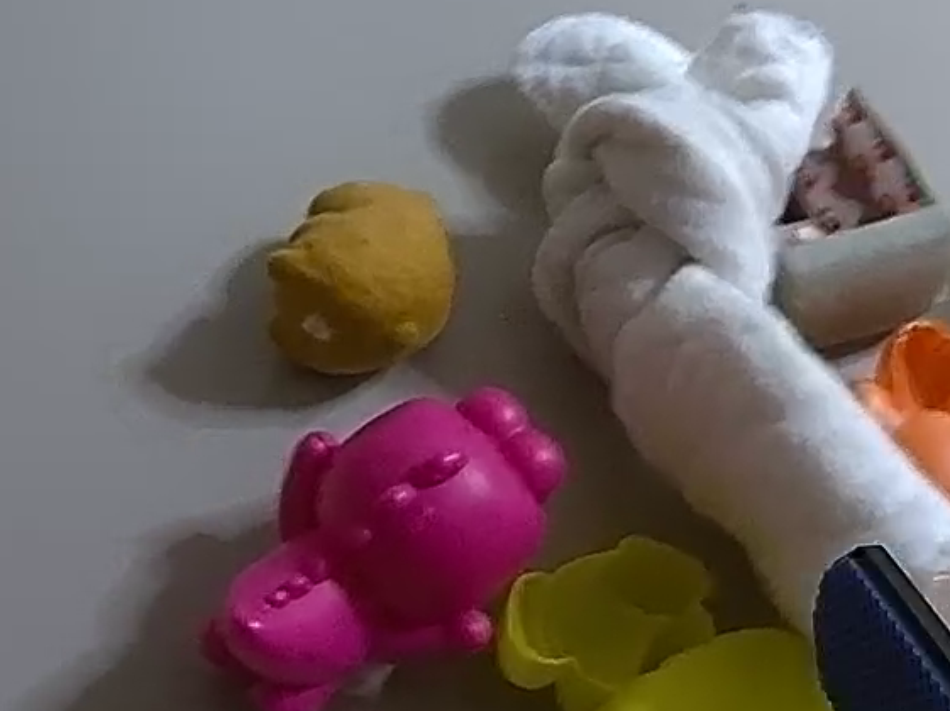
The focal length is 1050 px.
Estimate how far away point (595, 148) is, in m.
0.213
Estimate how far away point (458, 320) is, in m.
0.233
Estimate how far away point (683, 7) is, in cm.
32.2
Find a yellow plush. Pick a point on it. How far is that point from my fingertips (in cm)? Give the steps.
Where the fingertips would meet: at (396, 569), depth ≈ 13.1 cm
Yellow plush: at (368, 275), depth ≈ 20.2 cm
Forward = object depth - fingertip depth = 20.2 - 13.1 = 7.1 cm
Right of the fingertips ≈ -0.6 cm
Down from the fingertips ≈ -3.9 cm
Distance = √(forward² + right² + down²) = √(7.1² + (-0.6)² + (-3.9)²) = 8.1 cm
